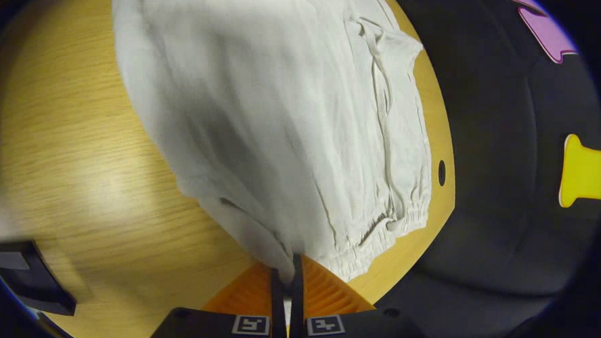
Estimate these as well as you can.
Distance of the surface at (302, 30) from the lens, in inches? 5.4 in
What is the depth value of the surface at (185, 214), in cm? 10.1 cm
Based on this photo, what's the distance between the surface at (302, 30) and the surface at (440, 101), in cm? 39.8 cm
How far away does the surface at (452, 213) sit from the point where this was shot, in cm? 43.9 cm
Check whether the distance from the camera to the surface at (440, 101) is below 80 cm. yes
